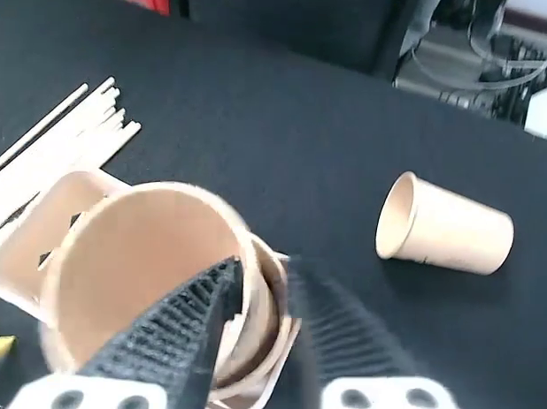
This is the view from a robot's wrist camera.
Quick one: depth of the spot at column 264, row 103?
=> ~428 millimetres.
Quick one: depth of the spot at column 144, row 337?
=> ~94 millimetres.
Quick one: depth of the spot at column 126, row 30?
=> ~475 millimetres.
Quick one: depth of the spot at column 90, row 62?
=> ~456 millimetres.
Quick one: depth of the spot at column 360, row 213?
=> ~374 millimetres.
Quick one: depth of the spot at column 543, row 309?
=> ~336 millimetres.
